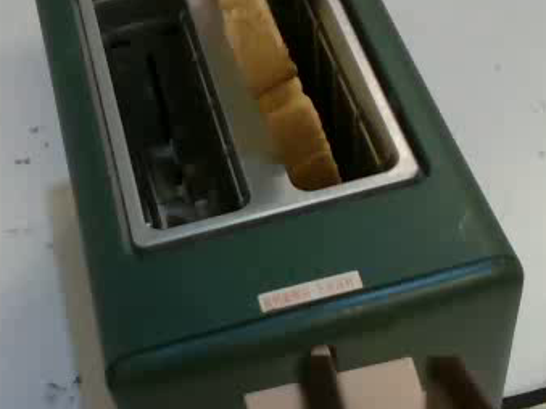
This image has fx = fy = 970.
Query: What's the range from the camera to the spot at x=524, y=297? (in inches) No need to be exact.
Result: 19
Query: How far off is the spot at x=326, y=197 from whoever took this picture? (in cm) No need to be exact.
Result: 31
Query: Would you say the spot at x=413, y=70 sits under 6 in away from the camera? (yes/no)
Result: No.
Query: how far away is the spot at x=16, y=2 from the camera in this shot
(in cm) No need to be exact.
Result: 65
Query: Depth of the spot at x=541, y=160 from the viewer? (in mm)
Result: 524
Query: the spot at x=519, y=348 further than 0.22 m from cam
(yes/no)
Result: Yes.
